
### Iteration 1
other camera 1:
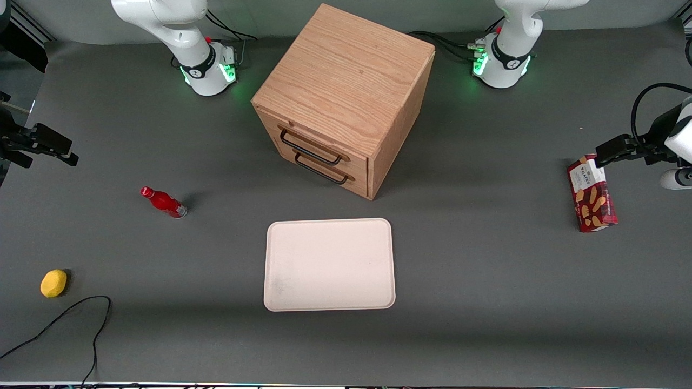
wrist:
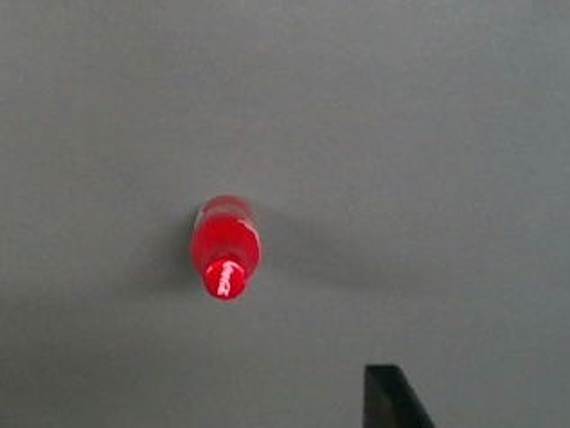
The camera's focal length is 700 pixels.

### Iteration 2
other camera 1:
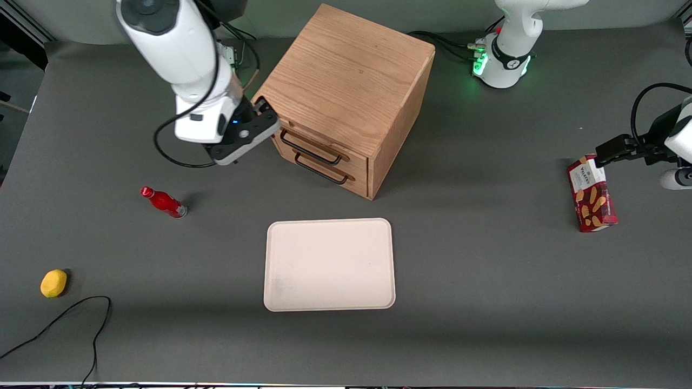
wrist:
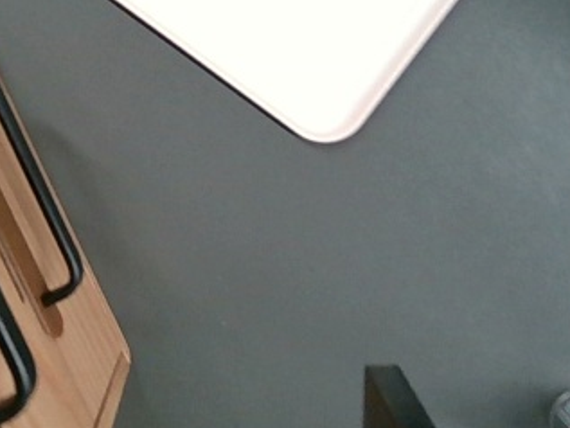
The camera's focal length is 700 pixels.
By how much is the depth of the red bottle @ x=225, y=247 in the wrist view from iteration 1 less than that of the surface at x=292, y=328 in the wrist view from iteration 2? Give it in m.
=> 0.114 m
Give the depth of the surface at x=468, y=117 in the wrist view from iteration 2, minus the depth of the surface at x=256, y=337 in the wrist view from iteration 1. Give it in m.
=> -0.091 m
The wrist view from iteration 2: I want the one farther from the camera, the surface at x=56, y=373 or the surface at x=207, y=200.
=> the surface at x=207, y=200
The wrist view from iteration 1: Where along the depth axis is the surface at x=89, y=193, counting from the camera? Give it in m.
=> 0.608 m
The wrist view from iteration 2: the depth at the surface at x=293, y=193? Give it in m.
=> 0.558 m
